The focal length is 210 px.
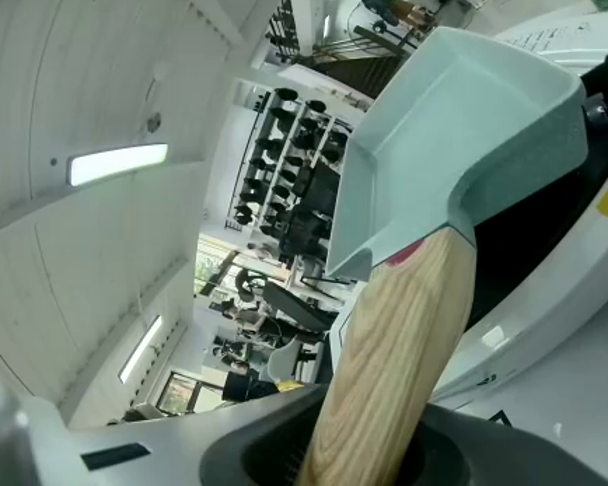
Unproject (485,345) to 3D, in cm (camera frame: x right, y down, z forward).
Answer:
(9.6, 5.2, 7.9)

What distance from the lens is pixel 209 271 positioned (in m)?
4.739

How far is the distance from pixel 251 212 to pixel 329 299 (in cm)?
175.0

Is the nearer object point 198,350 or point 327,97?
point 327,97

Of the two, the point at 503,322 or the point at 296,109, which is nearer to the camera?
the point at 503,322

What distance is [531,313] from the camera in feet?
0.203

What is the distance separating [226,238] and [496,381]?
17.548 feet

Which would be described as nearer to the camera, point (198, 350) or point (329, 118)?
point (329, 118)

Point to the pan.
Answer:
(464, 136)

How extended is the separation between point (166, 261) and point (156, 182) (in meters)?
1.515

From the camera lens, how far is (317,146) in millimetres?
2809

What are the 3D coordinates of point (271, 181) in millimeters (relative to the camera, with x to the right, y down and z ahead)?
(-477, -887, 3093)

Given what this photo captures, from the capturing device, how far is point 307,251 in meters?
2.308

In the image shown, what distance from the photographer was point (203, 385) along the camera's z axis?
3874 mm

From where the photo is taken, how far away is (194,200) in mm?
3738

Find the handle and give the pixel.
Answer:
(384, 376)

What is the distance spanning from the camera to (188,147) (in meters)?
3.141

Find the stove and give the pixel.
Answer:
(548, 241)

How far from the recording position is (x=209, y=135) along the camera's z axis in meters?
3.373

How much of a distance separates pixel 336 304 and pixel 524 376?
2913 mm
